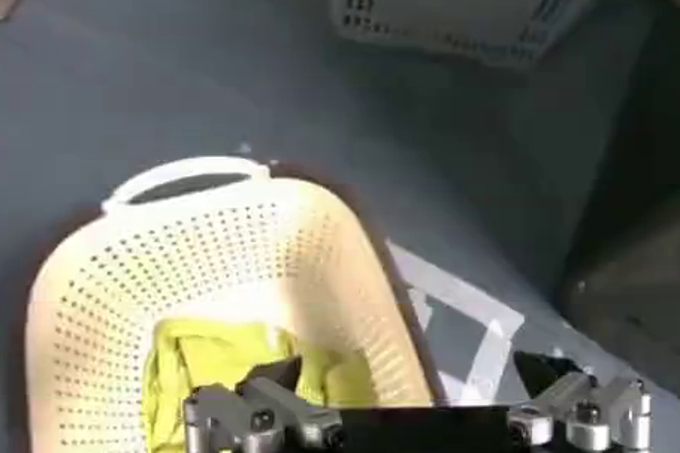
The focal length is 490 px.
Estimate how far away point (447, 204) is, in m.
0.747
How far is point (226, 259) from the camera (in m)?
0.568
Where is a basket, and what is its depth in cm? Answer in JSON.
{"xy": [490, 15], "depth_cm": 77.9}
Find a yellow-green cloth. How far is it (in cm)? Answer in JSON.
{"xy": [205, 352], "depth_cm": 56.8}
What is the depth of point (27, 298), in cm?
38.6
